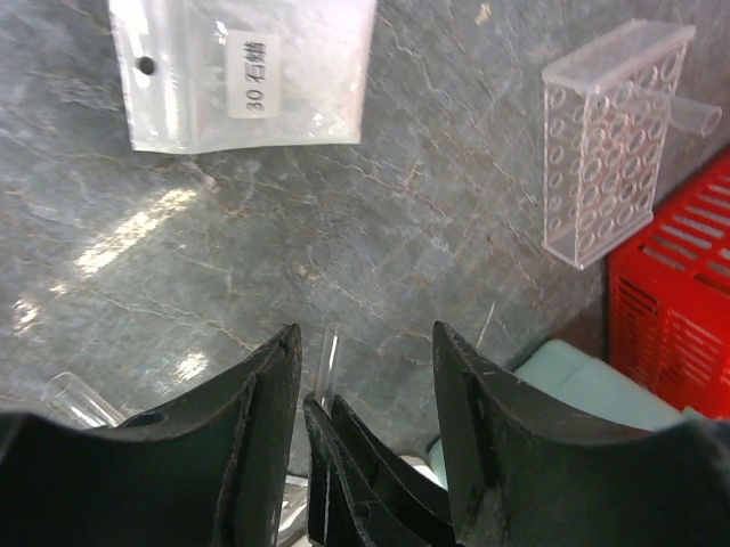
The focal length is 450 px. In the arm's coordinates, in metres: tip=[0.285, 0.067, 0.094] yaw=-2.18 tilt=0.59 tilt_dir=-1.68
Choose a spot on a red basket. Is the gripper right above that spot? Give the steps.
Red basket: pixel (670, 272)
Where the gripper would land: (273, 229)
Error right in the picture ≈ 0.287 m
Error up in the picture ≈ -0.091 m
Picture right, in the arm's axes = (cos(yaw), sin(yaw)) = (cos(-2.18), sin(-2.18)) = (-0.572, -0.820)
Picture up, in the arm's axes = (-sin(yaw), cos(yaw)) = (0.820, -0.572)
Move = error right · picture right + error up · picture up = 0.287 · (-0.572, -0.820) + (-0.091) · (0.820, -0.572) = (-0.239, -0.183) m
Target = tip + move = (0.285, 0.067) + (-0.239, -0.183) = (0.046, -0.116) m
Length of the move = √((-0.239)² + (-0.183)²) = 0.301 m
Lined up (within 0.02 m)? 0.301 ≥ 0.02, so no
